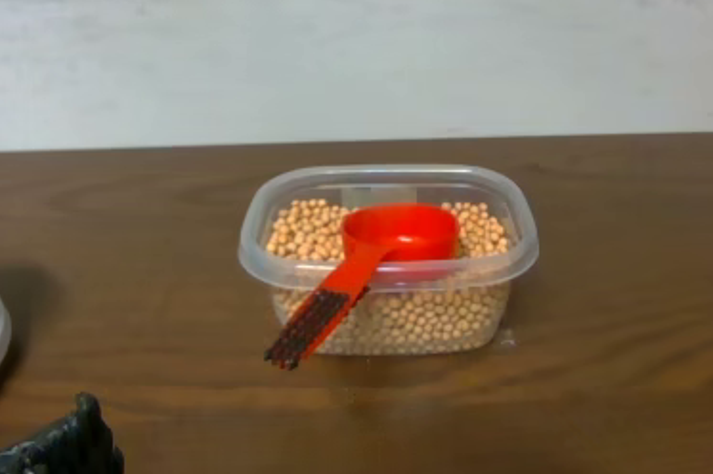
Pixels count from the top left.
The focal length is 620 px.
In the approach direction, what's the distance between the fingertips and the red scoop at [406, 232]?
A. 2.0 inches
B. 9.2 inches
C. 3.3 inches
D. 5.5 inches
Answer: B
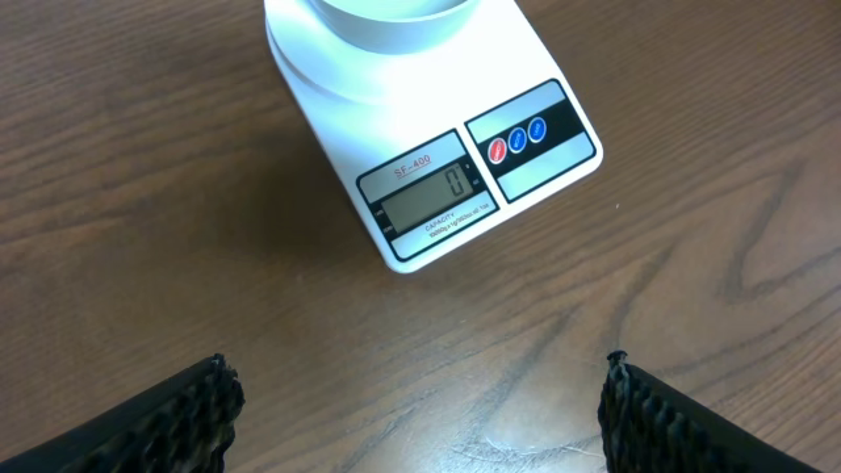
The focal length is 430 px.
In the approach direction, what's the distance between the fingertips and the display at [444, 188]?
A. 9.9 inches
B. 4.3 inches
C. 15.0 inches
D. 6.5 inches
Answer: D
